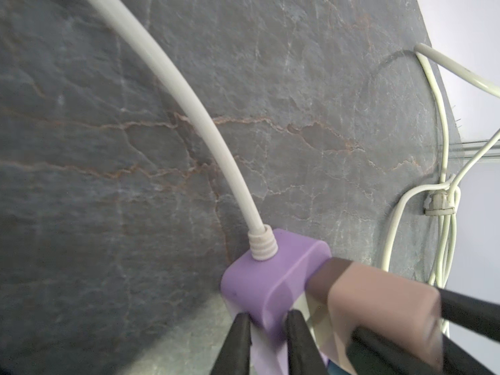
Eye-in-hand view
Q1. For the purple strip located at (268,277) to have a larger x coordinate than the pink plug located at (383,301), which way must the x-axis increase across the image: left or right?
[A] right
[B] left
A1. [B] left

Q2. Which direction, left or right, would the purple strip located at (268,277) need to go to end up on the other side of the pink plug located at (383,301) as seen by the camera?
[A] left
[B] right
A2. [B] right

